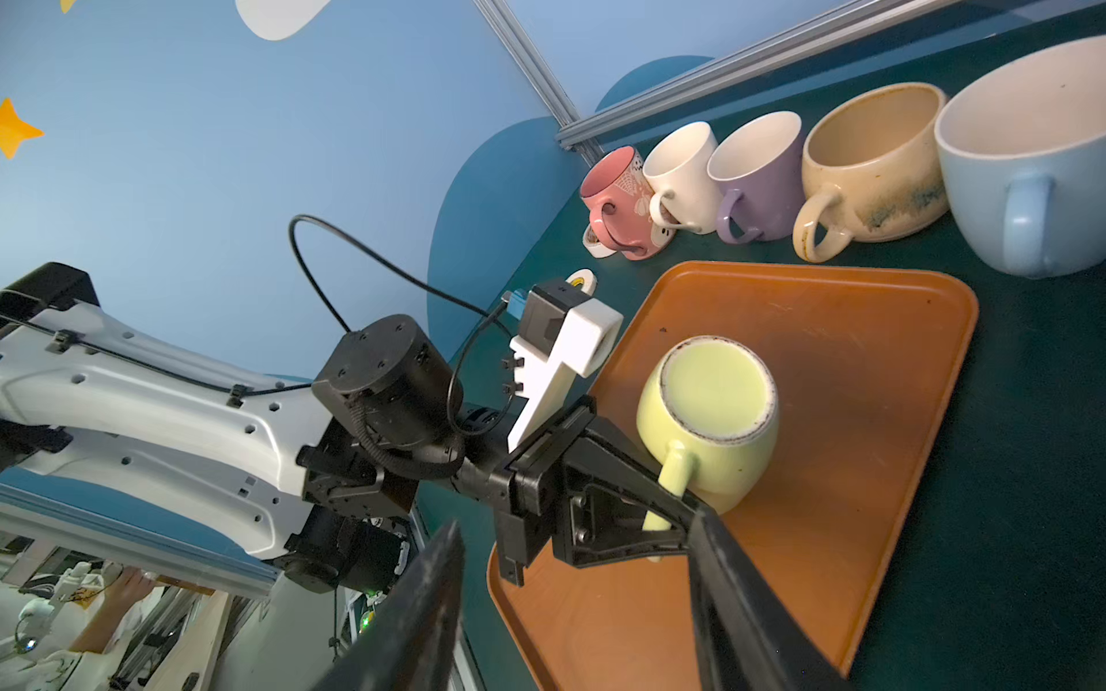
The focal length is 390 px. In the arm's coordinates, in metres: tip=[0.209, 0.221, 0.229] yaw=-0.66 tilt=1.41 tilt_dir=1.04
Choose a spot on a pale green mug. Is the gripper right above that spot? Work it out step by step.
Pale green mug: at (712, 412)
Where the gripper would land: below the image
Offset right in the image: about 0.028 m
Offset up in the image: about 0.088 m
Image right, in the arm's axes = (cos(yaw), sin(yaw)) = (cos(-0.66), sin(-0.66)) = (0.790, -0.613)
Image up, in the arm's axes = (-sin(yaw), cos(yaw)) = (0.613, 0.790)
Move = offset right * image right + offset up * image up = 0.028 * (0.790, -0.613) + 0.088 * (0.613, 0.790) = (0.076, 0.052) m
Target = tip + move = (0.209, 0.221) + (0.076, 0.052) = (0.285, 0.273) m
Distance to move = sqrt(0.076^2 + 0.052^2) = 0.092 m
Lined up (within 0.02 m)? 0.092 >= 0.02, so no
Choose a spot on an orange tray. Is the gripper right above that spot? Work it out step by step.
Orange tray: at (867, 370)
Where the gripper would land: below the image
Offset right in the image: about 0.117 m
Offset up in the image: about 0.156 m
Image right, in the arm's axes = (cos(yaw), sin(yaw)) = (cos(-0.66), sin(-0.66)) = (0.790, -0.613)
Image up, in the arm's axes = (-sin(yaw), cos(yaw)) = (0.613, 0.790)
Move = offset right * image right + offset up * image up = 0.117 * (0.790, -0.613) + 0.156 * (0.613, 0.790) = (0.188, 0.052) m
Target = tip + move = (0.209, 0.221) + (0.188, 0.052) = (0.397, 0.273) m
Distance to move = sqrt(0.188^2 + 0.052^2) = 0.195 m
Lined up (within 0.02 m)? 0.195 >= 0.02, so no
